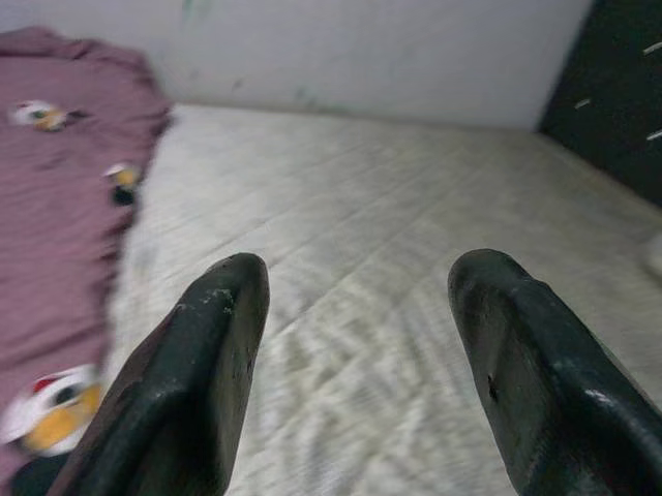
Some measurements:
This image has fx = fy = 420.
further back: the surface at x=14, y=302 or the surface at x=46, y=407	surface at x=14, y=302
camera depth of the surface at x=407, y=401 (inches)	19
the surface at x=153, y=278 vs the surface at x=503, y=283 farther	surface at x=153, y=278
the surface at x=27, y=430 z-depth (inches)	15
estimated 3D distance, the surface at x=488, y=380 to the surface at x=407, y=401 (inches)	17
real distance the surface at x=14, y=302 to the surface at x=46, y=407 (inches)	6
